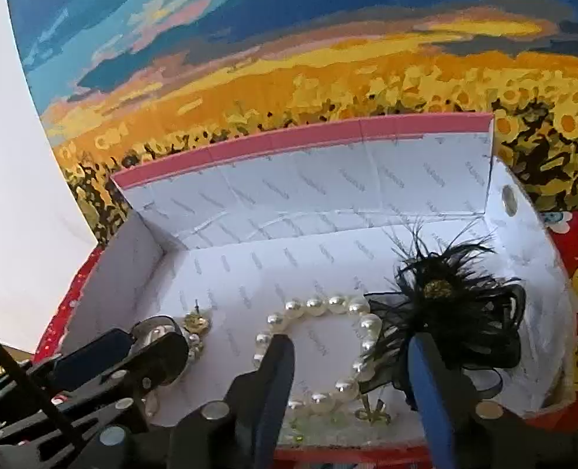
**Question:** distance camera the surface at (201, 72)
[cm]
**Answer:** 22.1 centimeters

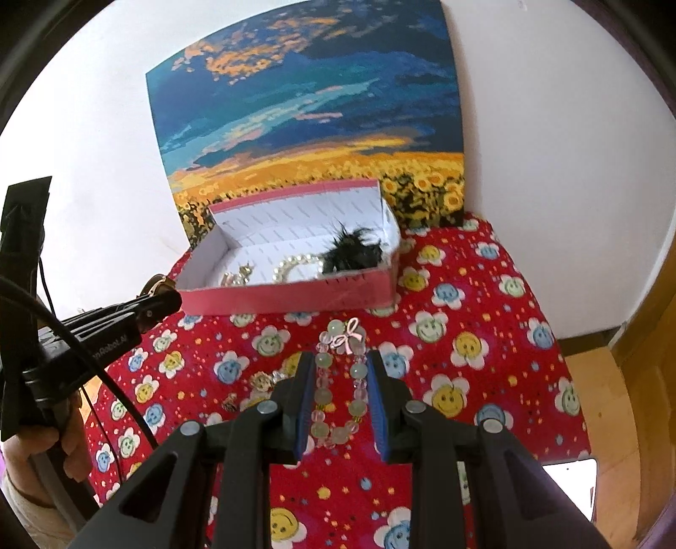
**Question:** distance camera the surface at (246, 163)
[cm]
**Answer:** 34.6 centimeters

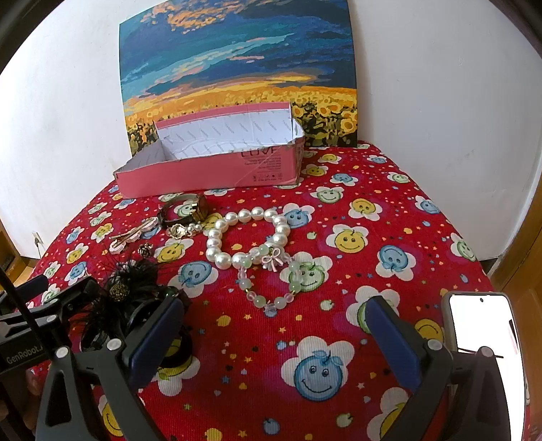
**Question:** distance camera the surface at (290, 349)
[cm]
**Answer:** 10.9 centimeters

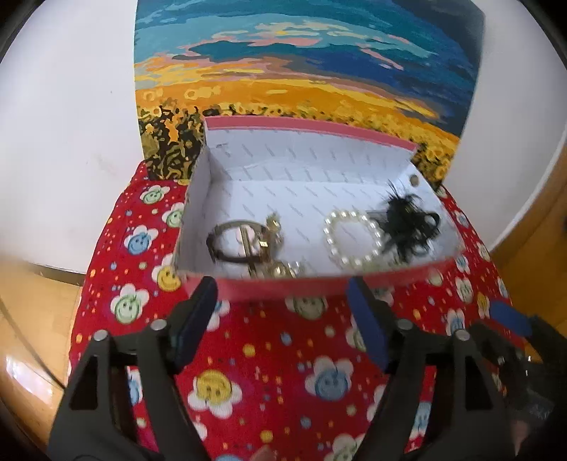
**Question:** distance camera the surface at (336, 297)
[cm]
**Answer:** 18.3 centimeters

